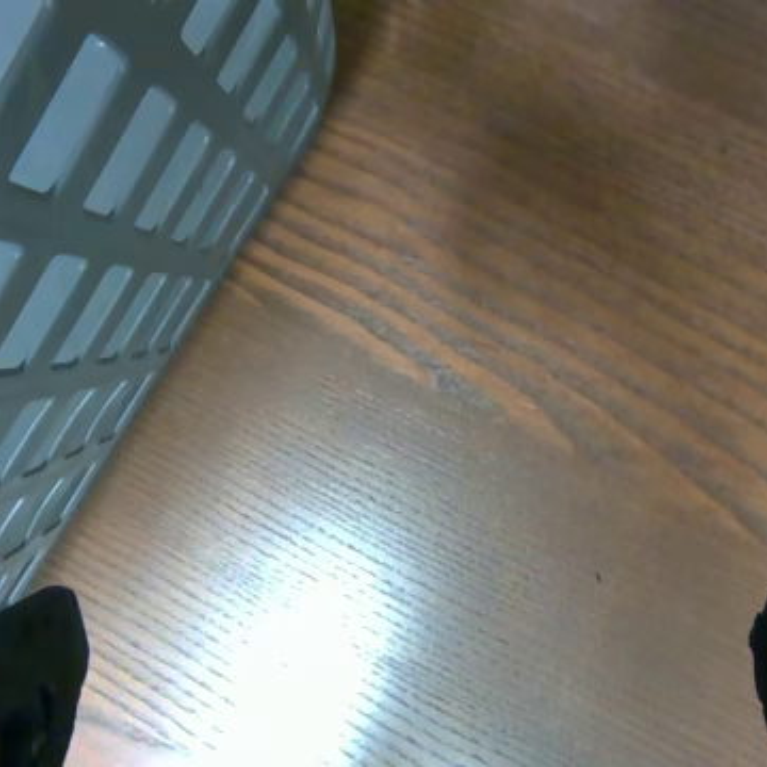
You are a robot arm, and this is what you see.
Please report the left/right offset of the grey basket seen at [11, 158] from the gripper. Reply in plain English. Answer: The sideways correction needed to align the end effector with the grey basket seen at [11, 158] is 2.3 in to the left.
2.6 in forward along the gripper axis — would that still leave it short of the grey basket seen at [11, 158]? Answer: no
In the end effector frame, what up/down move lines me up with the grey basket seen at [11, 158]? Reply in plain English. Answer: According to the wrist camera, the grey basket seen at [11, 158] sits relative to the claw's center line at 2.3 in up.
